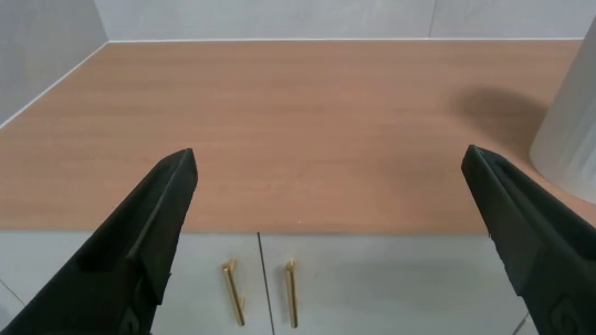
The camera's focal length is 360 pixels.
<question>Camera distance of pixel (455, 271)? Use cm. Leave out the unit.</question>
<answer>47.0</answer>
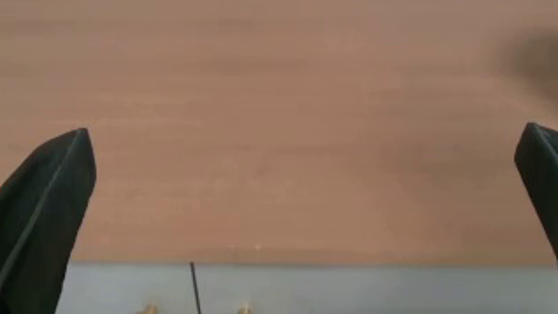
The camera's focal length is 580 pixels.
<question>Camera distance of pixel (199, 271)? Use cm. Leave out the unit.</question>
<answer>41.5</answer>
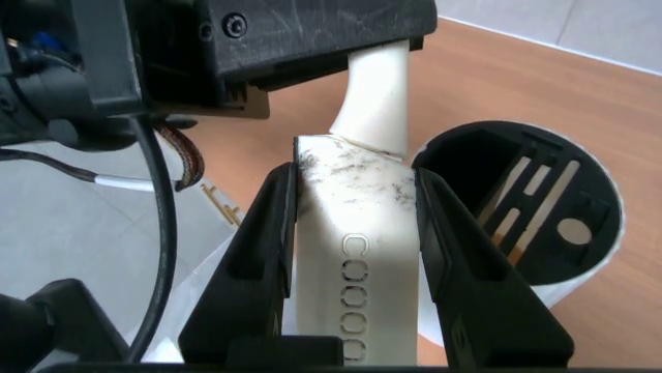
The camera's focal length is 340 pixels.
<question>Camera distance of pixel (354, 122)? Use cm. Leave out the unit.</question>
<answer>13.3</answer>
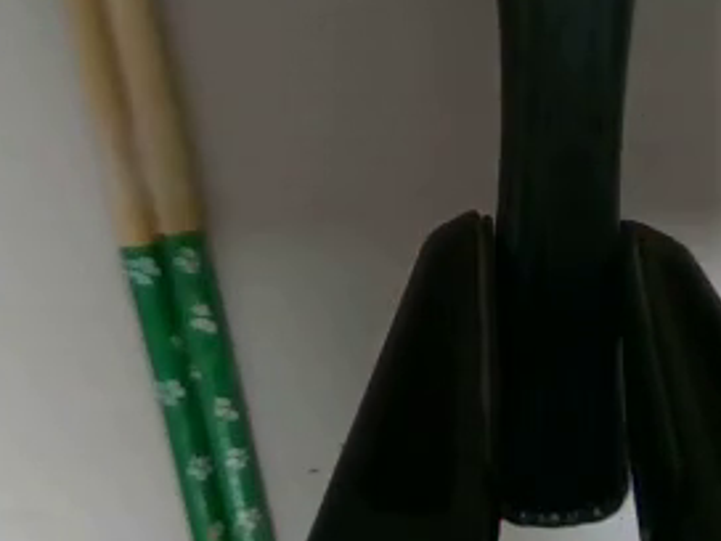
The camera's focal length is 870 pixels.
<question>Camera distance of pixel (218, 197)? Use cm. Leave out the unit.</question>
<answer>17.0</answer>
